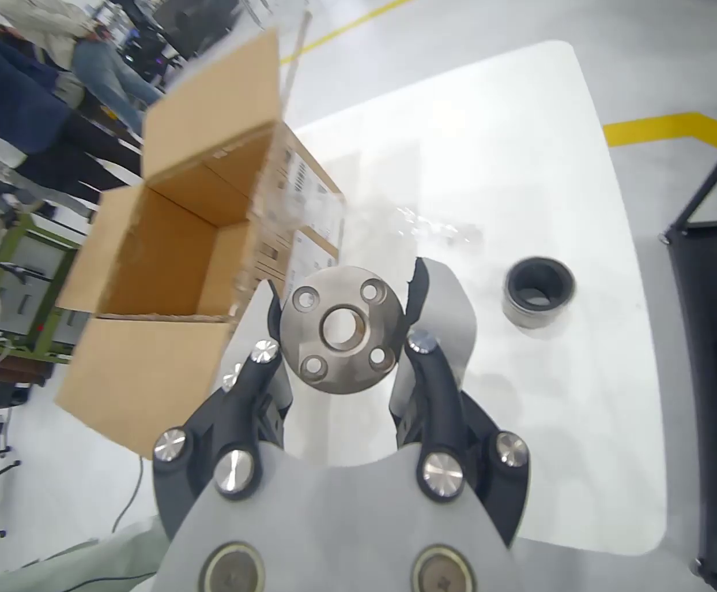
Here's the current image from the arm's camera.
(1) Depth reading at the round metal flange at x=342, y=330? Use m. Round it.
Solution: 0.38
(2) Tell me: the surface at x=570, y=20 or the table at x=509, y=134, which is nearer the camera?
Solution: table at x=509, y=134
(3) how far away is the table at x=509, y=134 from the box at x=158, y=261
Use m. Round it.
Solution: 0.57
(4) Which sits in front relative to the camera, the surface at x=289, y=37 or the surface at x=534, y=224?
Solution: surface at x=534, y=224
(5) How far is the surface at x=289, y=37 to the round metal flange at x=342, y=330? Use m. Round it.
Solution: 2.96
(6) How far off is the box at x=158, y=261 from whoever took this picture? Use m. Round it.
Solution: 0.45
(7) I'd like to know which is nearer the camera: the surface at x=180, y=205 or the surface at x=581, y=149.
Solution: surface at x=581, y=149
